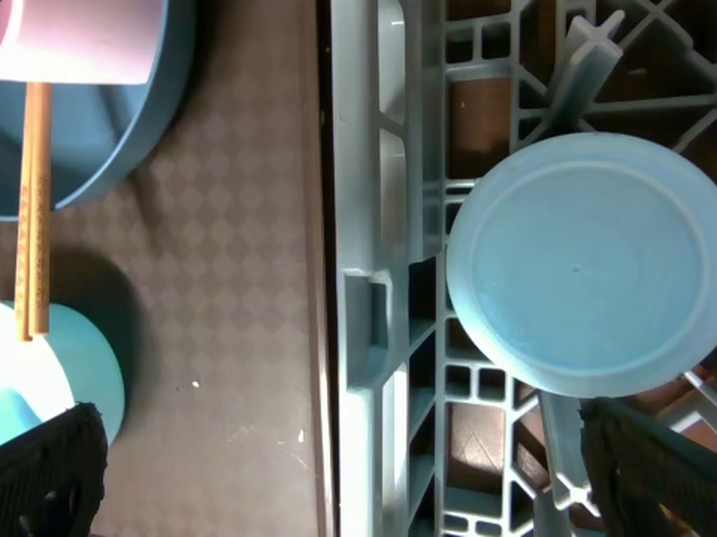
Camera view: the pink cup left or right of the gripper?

Left, as far as I can tell.

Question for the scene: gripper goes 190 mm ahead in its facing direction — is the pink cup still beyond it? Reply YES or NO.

NO

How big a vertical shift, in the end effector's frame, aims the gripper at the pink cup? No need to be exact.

Shift 73 mm up to line up.

